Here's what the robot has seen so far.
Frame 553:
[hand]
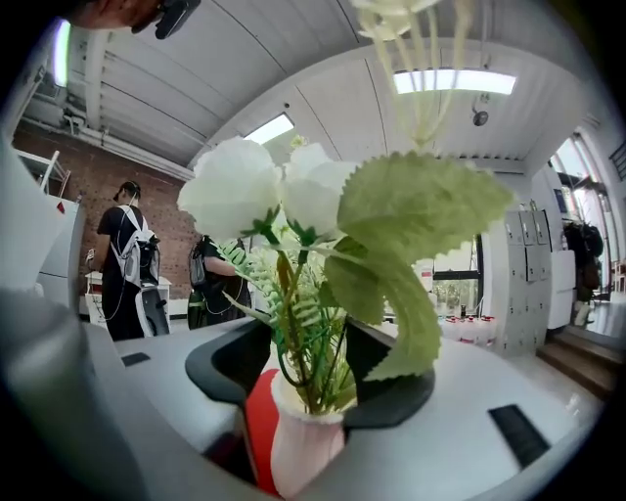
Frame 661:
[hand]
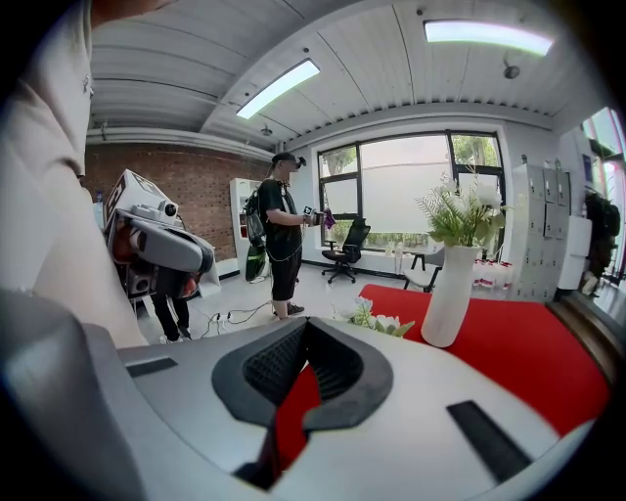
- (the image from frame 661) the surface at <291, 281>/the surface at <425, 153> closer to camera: the surface at <291, 281>
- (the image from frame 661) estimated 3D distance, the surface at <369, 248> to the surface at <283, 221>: 8.2 ft
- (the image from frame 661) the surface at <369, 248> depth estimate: 9.9 ft
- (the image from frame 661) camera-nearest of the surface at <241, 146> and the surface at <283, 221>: the surface at <283, 221>
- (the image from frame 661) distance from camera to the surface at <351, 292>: 6.9 ft
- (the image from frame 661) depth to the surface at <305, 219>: 3.5 ft
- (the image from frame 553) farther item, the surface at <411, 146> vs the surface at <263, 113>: the surface at <411, 146>
